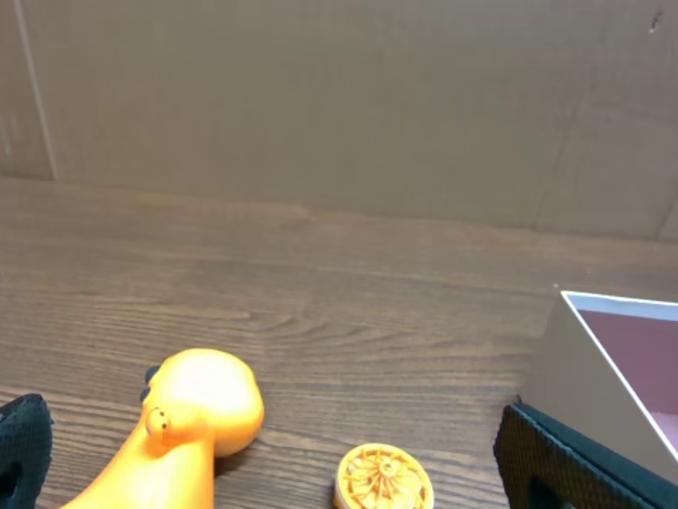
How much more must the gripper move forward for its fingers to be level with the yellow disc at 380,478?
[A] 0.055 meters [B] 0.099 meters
[B] 0.099 meters
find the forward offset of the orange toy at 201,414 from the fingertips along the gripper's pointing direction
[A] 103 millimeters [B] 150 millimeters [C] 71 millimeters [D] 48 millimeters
[A] 103 millimeters
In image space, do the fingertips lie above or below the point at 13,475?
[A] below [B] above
[B] above
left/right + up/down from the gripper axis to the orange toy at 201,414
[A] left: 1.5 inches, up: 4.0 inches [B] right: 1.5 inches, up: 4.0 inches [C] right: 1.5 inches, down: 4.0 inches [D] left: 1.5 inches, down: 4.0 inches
[D] left: 1.5 inches, down: 4.0 inches
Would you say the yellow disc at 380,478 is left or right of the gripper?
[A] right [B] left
[A] right
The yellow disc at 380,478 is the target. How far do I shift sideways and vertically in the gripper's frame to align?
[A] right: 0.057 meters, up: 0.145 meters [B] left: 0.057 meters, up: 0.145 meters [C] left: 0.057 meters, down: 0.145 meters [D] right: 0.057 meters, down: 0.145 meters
[D] right: 0.057 meters, down: 0.145 meters
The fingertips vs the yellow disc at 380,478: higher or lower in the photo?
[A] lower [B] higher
[B] higher
